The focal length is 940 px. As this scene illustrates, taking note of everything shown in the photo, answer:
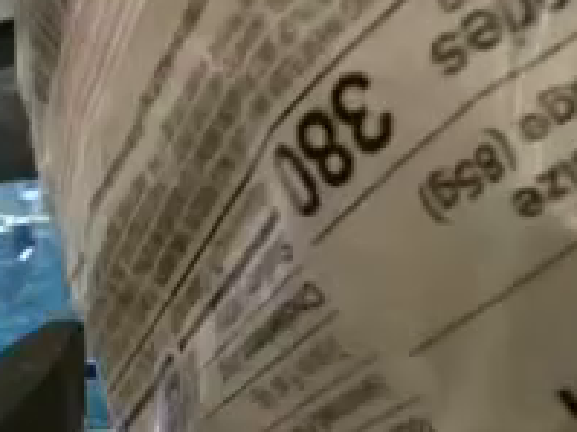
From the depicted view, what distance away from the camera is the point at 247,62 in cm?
7.9

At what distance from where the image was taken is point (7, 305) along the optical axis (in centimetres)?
381.0

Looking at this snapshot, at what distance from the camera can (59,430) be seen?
0.092 m

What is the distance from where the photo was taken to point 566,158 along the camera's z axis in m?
0.069

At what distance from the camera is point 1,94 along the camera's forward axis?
3894 millimetres

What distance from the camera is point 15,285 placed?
3.812m

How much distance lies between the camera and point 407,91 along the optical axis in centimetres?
7.2

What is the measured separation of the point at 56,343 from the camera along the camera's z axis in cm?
9.6

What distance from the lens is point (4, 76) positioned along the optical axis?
3895mm
